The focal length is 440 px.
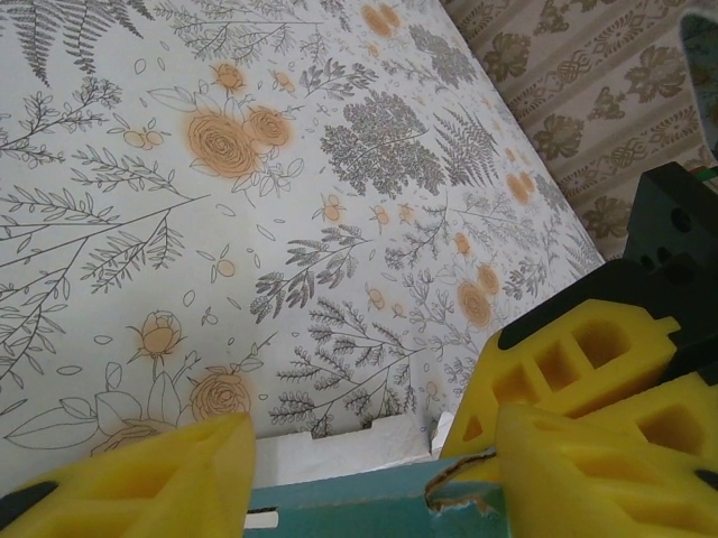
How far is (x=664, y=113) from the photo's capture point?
0.56 m

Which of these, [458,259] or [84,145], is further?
[458,259]

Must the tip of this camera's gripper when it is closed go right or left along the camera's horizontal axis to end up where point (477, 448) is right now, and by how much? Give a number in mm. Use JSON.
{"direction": "right", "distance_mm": 26}

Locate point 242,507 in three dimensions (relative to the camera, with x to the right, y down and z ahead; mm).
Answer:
(-24, 47, 85)

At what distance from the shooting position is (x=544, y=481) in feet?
0.21

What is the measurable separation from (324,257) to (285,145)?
80mm

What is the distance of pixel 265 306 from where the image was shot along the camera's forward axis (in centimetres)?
22.4

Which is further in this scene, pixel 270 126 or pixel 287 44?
pixel 287 44

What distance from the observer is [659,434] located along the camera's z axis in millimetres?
89

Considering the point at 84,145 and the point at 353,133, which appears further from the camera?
the point at 353,133

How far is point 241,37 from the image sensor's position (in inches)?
11.71

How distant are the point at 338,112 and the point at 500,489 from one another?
0.994 feet

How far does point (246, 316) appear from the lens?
0.703 feet

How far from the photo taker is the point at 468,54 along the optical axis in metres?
0.59

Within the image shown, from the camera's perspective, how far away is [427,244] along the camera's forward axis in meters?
0.34

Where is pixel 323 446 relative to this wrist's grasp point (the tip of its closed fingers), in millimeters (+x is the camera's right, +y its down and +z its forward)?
(-21, 52, 118)

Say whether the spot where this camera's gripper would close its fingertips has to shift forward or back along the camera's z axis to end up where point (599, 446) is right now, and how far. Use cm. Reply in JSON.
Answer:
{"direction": "back", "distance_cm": 2.3}

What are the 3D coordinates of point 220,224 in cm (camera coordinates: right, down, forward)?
(-7.4, -2.3, 22.6)

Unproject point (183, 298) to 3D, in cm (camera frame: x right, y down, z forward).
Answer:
(-8.1, 1.3, 19.7)

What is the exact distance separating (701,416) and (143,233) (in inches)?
8.09

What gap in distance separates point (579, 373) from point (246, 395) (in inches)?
5.73

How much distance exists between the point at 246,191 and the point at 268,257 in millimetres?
41

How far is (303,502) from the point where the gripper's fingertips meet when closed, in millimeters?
30

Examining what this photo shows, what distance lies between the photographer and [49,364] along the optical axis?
0.15 metres

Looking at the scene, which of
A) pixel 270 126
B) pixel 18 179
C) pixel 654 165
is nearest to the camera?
pixel 18 179

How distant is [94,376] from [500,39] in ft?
2.21

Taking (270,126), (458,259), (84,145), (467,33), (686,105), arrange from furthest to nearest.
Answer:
(467,33) → (686,105) → (458,259) → (270,126) → (84,145)
